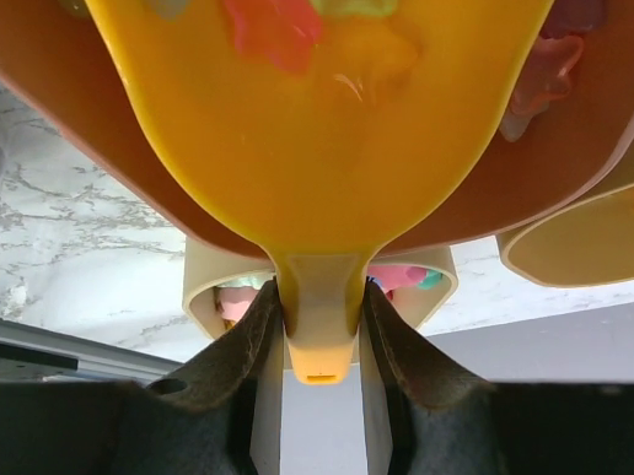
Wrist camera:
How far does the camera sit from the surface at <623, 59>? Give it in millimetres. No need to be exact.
approx. 87 millimetres
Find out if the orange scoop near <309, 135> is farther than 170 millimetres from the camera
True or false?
false
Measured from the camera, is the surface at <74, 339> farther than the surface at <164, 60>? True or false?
true
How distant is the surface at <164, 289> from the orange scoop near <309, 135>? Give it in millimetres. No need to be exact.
approx. 220 millimetres
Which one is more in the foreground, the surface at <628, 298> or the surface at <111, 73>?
the surface at <111, 73>
